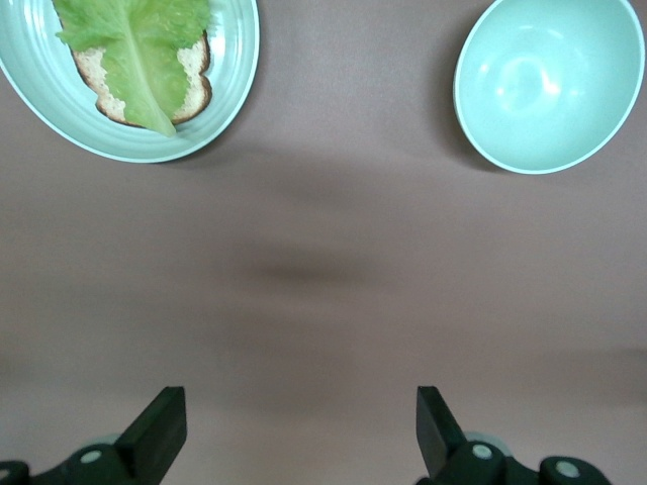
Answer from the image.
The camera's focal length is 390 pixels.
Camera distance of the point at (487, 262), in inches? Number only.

15.1

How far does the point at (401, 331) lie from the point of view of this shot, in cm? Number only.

40.6

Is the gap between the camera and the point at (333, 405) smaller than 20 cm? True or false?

False.

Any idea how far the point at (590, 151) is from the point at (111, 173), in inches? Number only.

15.5

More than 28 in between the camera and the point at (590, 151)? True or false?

False.

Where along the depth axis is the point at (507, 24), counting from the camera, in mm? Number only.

293

